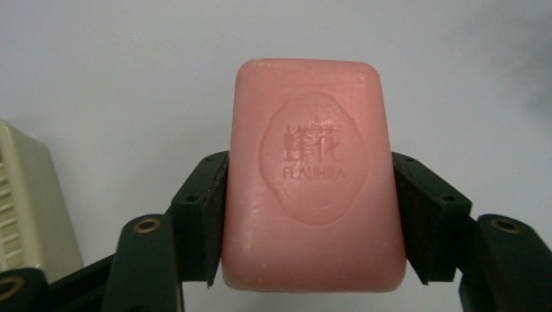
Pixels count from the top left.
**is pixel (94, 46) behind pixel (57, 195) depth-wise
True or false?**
True.

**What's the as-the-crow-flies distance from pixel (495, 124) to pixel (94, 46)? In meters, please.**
About 0.335 m.

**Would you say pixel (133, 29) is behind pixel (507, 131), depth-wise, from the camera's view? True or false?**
True.

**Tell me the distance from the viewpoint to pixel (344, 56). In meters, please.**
About 0.246 m.

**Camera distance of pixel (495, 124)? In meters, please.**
About 0.219 m.

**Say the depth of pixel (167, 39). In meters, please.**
About 0.246 m.

